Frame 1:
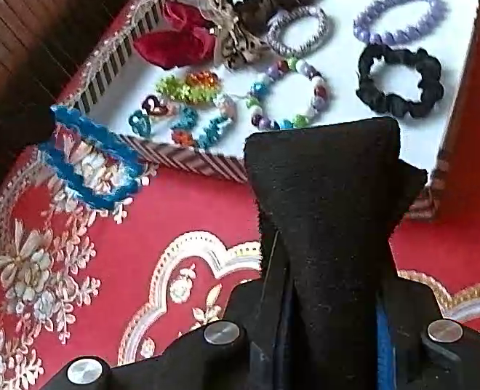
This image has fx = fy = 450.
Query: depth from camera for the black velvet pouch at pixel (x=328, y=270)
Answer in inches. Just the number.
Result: 3.9
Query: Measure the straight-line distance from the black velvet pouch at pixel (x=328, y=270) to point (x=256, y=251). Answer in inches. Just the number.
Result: 6.7
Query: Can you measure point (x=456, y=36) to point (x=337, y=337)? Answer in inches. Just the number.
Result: 10.7
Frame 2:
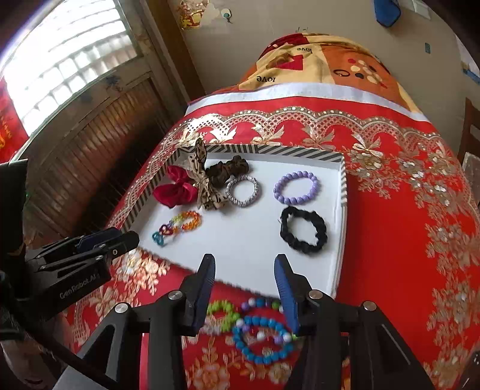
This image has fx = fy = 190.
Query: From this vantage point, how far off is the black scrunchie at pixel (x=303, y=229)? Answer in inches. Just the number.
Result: 9.2
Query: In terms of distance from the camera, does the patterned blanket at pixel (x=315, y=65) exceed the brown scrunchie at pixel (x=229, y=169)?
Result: Yes
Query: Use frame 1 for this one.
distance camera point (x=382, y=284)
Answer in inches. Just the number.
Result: 3.8
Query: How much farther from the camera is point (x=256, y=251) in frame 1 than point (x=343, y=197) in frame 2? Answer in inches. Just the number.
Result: 2.3
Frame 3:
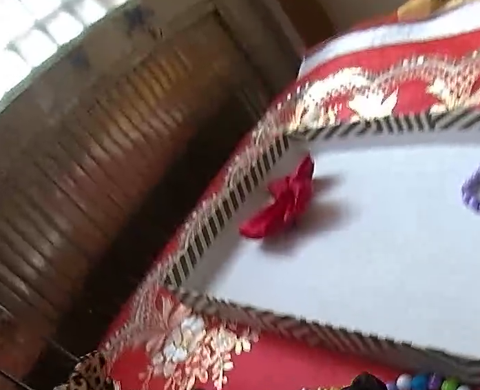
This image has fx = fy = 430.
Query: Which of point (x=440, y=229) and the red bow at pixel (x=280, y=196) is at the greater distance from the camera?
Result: red bow at pixel (x=280, y=196)
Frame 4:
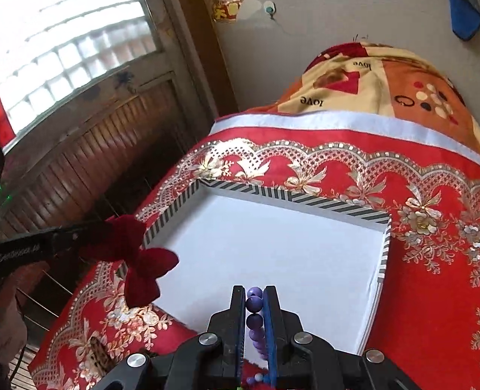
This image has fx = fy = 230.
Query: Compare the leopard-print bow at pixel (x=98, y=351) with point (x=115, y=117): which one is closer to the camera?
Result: leopard-print bow at pixel (x=98, y=351)
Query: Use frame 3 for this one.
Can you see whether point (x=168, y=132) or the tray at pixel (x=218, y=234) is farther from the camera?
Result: point (x=168, y=132)
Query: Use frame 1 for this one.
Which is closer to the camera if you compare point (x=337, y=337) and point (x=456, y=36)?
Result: point (x=337, y=337)
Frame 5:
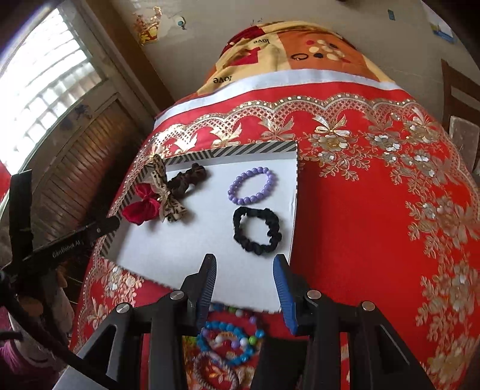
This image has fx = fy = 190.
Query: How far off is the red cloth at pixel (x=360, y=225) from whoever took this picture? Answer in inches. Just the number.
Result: 7.5
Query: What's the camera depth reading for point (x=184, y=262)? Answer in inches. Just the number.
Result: 9.6
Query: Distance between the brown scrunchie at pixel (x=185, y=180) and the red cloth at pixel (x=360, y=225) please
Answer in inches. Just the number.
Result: 10.8
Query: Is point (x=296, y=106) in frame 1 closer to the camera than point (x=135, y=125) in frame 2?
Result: Yes
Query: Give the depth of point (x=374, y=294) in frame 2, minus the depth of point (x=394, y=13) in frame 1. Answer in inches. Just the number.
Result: -6.2
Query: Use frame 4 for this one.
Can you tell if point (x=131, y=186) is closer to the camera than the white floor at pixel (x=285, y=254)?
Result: No
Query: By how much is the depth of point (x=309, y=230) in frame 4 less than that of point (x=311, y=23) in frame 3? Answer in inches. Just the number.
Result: 23.4
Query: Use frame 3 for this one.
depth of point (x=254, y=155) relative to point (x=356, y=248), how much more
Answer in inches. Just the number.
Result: 10.8
